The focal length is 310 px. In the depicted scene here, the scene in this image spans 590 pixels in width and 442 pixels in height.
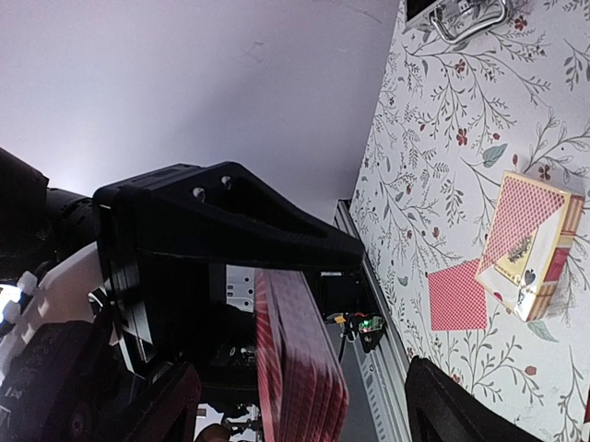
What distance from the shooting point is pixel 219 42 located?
45.1 cm

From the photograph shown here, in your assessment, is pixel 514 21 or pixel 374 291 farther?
pixel 374 291

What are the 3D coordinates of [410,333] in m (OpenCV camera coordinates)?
(0.138, 0.138, 0.346)

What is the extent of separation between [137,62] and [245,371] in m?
0.522

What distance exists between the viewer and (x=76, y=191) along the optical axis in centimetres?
56.6

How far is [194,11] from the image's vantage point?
0.412m

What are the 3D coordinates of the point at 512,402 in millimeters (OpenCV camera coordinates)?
(167, 143, 175)

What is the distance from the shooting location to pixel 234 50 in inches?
18.22

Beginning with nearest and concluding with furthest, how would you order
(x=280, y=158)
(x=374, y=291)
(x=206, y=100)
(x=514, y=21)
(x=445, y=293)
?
1. (x=514, y=21)
2. (x=445, y=293)
3. (x=374, y=291)
4. (x=206, y=100)
5. (x=280, y=158)

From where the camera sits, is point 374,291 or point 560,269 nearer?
point 560,269

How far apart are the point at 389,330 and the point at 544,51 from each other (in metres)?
0.372

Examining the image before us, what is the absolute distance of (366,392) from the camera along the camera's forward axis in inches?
17.22

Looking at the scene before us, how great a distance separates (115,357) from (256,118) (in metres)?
0.507

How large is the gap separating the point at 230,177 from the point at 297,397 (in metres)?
0.093

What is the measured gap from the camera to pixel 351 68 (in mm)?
505

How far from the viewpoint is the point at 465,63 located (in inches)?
10.17

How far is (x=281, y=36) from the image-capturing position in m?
0.460

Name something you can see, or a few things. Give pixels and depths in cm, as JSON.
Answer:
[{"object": "card box", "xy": [530, 244], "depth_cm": 16.8}, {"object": "deck", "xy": [300, 368], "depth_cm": 6.8}, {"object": "table", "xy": [415, 221], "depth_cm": 36.1}]
